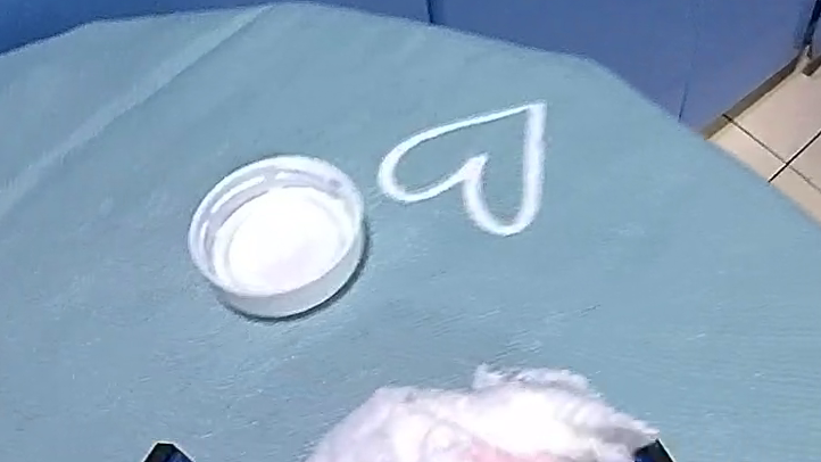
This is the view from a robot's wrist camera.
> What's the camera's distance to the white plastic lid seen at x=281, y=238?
It's about 158 millimetres away.
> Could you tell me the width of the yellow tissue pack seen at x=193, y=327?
This photo doesn't show any yellow tissue pack.
